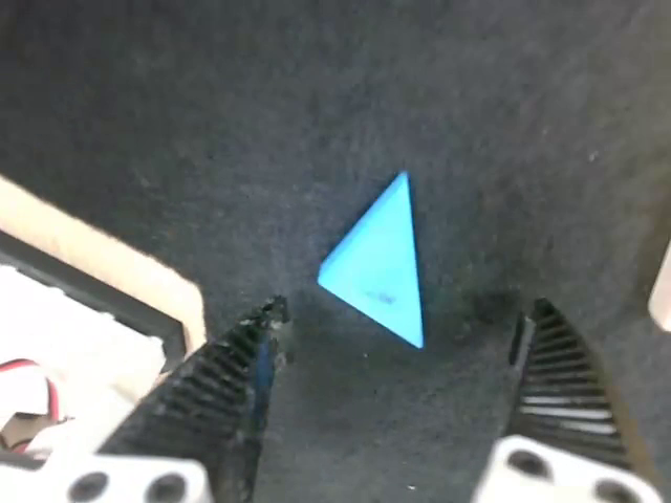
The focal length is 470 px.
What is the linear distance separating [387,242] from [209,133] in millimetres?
49

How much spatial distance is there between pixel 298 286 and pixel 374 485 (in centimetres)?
8.2

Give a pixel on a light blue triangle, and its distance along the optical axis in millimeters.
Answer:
(379,264), 119 millimeters

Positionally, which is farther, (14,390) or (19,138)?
(14,390)

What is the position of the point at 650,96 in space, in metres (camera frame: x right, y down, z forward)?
(0.062, -0.032, 0.096)

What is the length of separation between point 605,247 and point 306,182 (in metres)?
0.073

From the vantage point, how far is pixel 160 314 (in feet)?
0.467

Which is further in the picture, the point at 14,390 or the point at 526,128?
the point at 14,390

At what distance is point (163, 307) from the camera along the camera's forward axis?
5.50 inches

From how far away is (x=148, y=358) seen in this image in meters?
0.141

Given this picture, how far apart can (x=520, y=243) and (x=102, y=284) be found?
11.6cm

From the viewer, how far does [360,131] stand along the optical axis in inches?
4.20

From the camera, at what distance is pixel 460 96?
0.330 feet

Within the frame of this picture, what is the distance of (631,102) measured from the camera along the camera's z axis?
97mm

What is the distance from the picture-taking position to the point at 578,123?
0.328ft

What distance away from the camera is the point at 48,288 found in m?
0.132

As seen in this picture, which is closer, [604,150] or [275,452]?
[604,150]

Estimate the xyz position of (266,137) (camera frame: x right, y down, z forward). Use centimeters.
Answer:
(-1.8, -2.6, 10.9)
